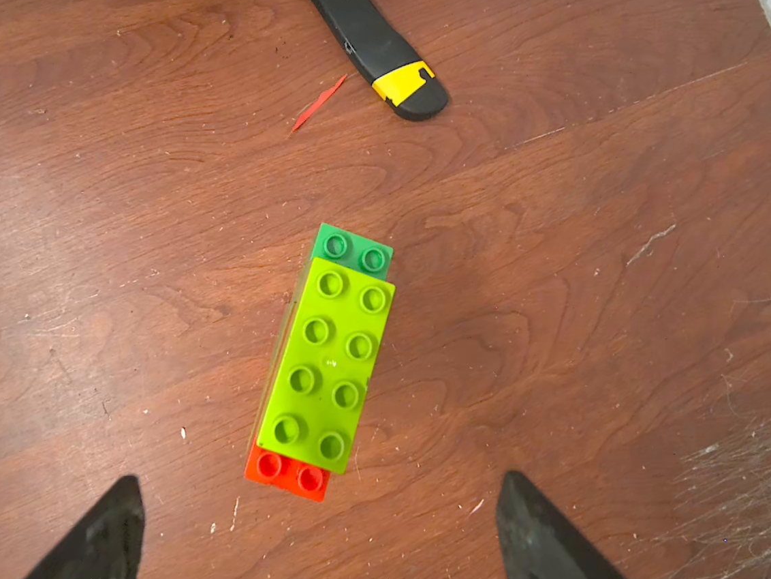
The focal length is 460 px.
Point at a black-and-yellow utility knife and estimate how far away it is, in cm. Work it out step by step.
Pixel: (402, 79)
Opposite edges: (337, 38), (374, 5)
Span in pixels = sqrt((374 - 337)^2 + (38 - 5)^2) = 50 px
Actual span: about 3.5 cm
Distance = focal length * actual span / span in pixels = 460 * 3.5 / 50 = 32.2 cm
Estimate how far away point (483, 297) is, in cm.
32.7
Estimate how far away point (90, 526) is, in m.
0.08
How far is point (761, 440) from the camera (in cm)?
34.0
